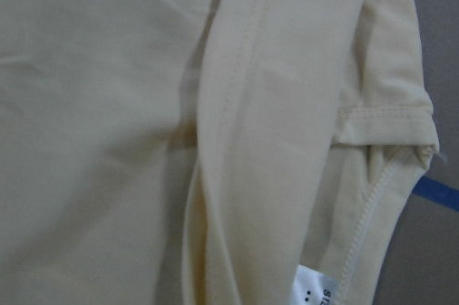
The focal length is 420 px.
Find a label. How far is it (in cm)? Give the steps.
Pixel: (314, 299)
Edge pixels: (291, 293), (331, 303)
Size in pixels = √((331 − 291)² + (303 − 293)²) = 41 px
Physical size ≈ 1.7 cm
Depth = focal length × physical size ÷ size in pixels = 420 × 1.7 ÷ 41 = 17.4 cm
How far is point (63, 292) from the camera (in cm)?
14.5
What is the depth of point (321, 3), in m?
0.204
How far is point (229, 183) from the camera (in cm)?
16.5
